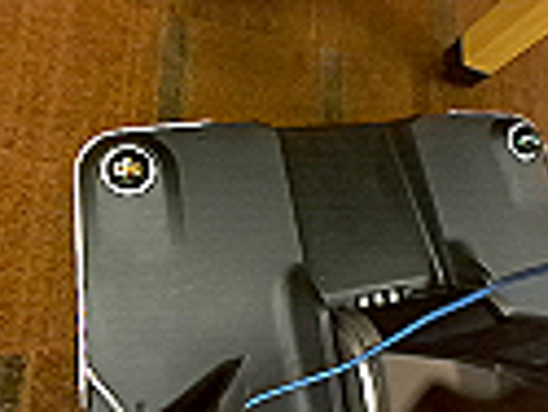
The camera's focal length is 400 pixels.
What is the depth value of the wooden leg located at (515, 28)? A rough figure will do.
Estimated at 73cm.
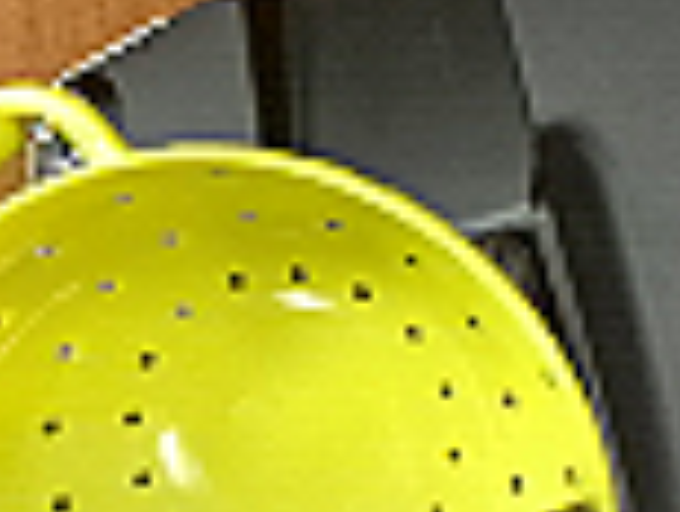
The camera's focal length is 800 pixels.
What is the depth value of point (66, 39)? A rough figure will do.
Estimated at 105cm.
